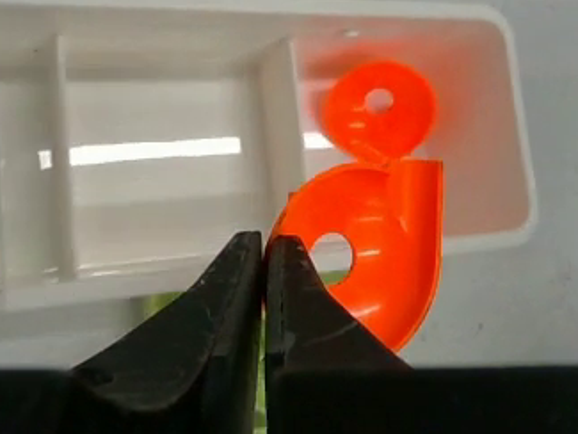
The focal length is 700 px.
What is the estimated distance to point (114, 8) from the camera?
0.723 feet

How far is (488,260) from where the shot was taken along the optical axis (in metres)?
0.339

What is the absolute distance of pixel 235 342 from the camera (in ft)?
0.297

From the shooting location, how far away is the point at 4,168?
0.260 m

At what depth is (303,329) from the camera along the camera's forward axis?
0.305ft

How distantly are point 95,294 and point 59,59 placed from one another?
0.081 metres

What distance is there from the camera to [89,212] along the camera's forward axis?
269mm

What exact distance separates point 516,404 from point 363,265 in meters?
0.123

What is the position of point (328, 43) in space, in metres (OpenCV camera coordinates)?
(0.016, -0.070, 0.278)

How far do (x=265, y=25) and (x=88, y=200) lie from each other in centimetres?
9.5

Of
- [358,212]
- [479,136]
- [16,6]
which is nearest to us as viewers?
[358,212]

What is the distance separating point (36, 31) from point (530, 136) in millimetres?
244

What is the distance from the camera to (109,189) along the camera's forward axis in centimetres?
27.2

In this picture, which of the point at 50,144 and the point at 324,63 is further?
the point at 324,63

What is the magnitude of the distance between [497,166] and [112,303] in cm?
16.5

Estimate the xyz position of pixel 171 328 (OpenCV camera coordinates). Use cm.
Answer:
(-1.6, 1.5, 9.5)

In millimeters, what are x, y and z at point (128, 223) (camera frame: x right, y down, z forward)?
(-62, 2, 274)

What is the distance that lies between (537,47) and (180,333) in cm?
32.4

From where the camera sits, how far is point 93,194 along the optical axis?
27.0cm

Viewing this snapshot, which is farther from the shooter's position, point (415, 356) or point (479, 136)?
point (415, 356)

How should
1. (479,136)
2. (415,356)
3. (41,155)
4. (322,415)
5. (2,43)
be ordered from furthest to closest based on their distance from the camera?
(415,356) > (479,136) > (41,155) > (2,43) > (322,415)

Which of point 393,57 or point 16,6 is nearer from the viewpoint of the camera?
point 16,6

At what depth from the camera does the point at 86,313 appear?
0.270 metres
